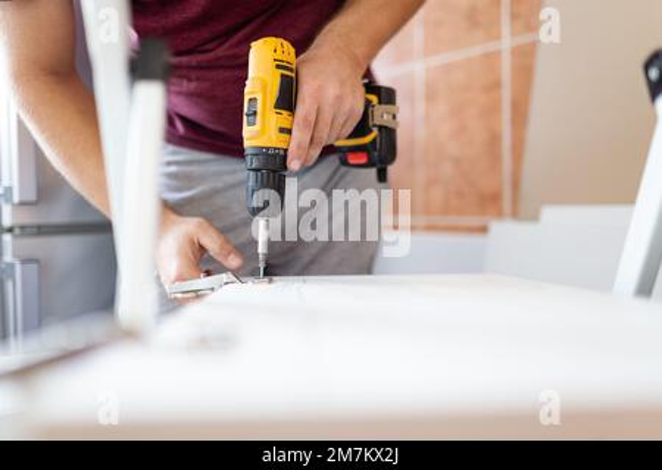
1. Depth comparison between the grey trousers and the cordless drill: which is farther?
The grey trousers.
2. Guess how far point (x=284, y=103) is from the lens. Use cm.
91.6 cm.
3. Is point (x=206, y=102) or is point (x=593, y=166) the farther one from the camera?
Point (x=593, y=166).
